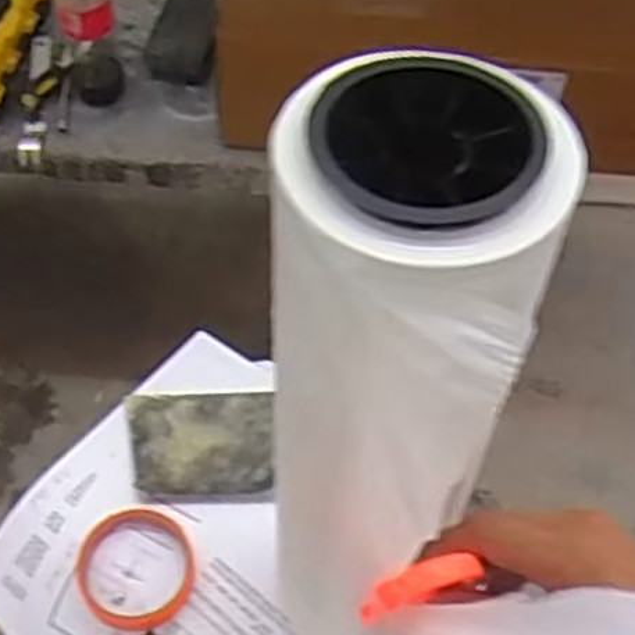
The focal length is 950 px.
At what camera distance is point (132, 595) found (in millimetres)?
711

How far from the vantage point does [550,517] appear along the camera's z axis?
0.460 metres

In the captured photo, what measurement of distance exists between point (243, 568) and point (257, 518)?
40 millimetres

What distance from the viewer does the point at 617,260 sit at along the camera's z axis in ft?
4.758

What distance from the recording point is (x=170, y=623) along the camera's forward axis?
696 mm

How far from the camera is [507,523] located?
45.6cm

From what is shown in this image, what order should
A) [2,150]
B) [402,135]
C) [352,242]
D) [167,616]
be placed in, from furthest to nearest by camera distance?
[2,150] > [167,616] > [402,135] > [352,242]

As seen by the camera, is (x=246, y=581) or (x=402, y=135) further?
(x=246, y=581)

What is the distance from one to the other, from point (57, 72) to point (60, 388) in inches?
18.38

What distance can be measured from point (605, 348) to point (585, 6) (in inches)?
26.26

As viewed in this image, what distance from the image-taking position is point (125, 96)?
1035 millimetres

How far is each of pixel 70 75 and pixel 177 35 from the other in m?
0.127

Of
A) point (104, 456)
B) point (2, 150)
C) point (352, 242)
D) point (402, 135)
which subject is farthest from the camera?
point (2, 150)

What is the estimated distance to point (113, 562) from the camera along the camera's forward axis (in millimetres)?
725

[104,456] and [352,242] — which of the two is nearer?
[352,242]

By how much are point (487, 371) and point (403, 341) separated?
0.102ft

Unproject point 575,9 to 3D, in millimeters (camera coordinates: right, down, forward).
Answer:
(210, -253, 792)

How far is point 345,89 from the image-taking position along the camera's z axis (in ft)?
1.182

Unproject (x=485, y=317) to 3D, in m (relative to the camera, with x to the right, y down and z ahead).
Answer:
(0.057, 0.000, 0.335)

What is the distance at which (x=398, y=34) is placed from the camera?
83.9cm

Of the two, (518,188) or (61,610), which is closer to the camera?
(518,188)

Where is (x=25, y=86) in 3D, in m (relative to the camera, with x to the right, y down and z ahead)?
(-0.318, -0.251, 1.005)

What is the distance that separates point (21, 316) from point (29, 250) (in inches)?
3.82
